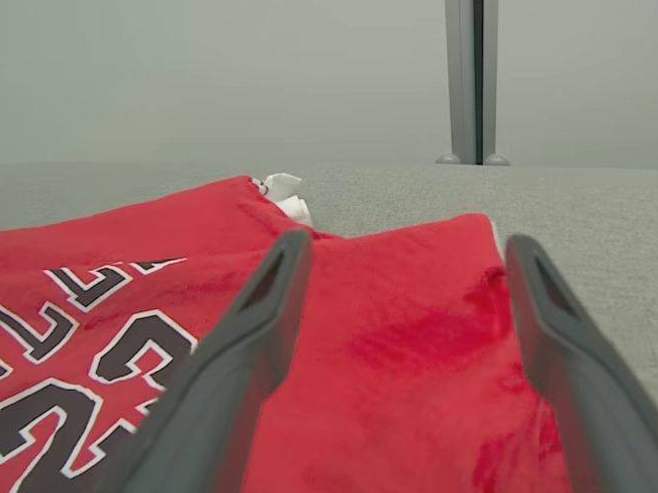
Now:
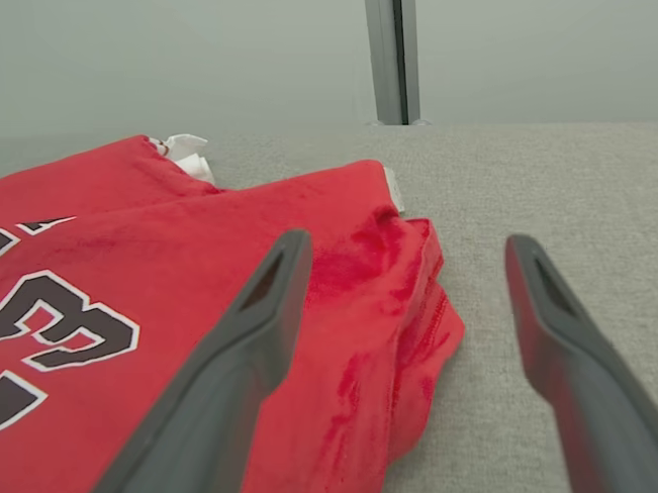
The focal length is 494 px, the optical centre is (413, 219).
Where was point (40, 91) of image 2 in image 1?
[133, 116]
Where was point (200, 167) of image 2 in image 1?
[300, 209]
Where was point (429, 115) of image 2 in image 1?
[504, 152]
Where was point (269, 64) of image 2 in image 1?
[348, 97]
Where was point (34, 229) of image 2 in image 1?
[147, 269]
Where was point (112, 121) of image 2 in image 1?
[196, 147]
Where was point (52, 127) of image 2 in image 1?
[140, 150]
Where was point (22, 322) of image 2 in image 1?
[133, 363]
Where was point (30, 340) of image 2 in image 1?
[142, 384]
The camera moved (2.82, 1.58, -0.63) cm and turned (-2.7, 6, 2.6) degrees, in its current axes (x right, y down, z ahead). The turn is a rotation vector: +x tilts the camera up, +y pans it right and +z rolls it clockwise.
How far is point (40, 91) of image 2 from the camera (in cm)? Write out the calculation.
In image 1: (133, 116)
Lens distortion: too large to triangulate
Estimated depth ≈ 76.8 cm
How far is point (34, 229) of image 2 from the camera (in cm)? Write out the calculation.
In image 1: (147, 269)
Lens distortion: too large to triangulate
Estimated depth ≈ 24.1 cm
